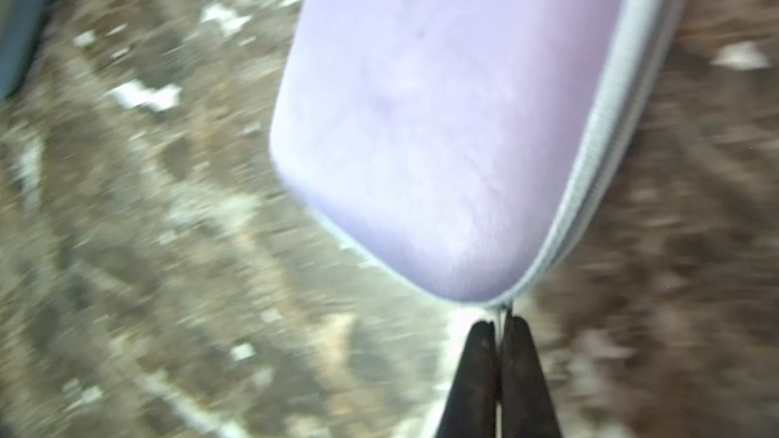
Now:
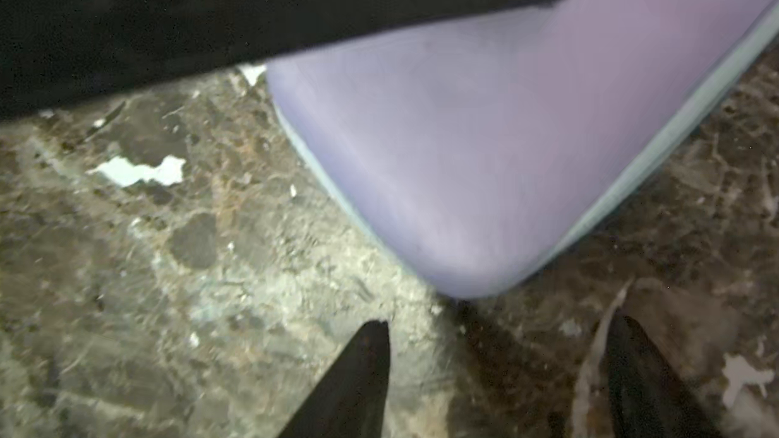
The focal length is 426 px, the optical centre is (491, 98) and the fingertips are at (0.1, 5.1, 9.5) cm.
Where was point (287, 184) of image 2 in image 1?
[250, 120]
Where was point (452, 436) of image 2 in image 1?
[351, 352]
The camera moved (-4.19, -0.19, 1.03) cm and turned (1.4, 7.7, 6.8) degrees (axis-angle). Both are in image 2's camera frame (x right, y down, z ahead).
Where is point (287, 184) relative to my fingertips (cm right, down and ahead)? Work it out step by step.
In image 1: (250, 120)
Lens distortion: small
With the camera's turn undone = (250, 120) rotated by (-1.4, -7.7, -6.8) degrees = (173, 168)
Shift in x = 173 - 287 = -114 px
Pixels from centre = 173 - 491 = -318 px
Depth = (focal length * move right - pixels from centre * move ahead) / shift = (426 * (-4.19) - (-318) * 1.03) / (-114) = (-1784.94 - (-327.54)) / (-114) = -1457.4 / (-114) = 12.8 cm
Right of the camera ≈ -6.1 cm
Down from the camera ≈ 2.4 cm
Offset = (right, down, depth) - fingertips = (-6.1, 2.4, 12.8) - (0.1, 5.1, 9.5) = (-6.2, -2.7, 3.3) cm
Between the fingers? no
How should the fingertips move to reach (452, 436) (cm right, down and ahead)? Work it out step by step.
In image 1: (351, 352)
Lens distortion: small
With the camera's turn undone = (351, 352) rotated by (-1.4, -7.7, -6.8) degrees = (316, 399)
Shift in x = 316 - 452 = -136 px
Pixels from centre = 316 - 491 = -175 px
Depth = (focal length * move right - pixels from centre * move ahead) / shift = (426 * (-4.19) - (-175) * 1.03) / (-136) = (-1784.94 - (-180.25)) / (-136) = -1604.69 / (-136) = 11.8 cm
Right of the camera ≈ -1.1 cm
Down from the camera ≈ 8.8 cm
Offset = (right, down, depth) - fingertips = (-1.1, 8.8, 11.8) - (0.1, 5.1, 9.5) = (-1.2, 3.7, 2.3) cm
Between the fingers? no
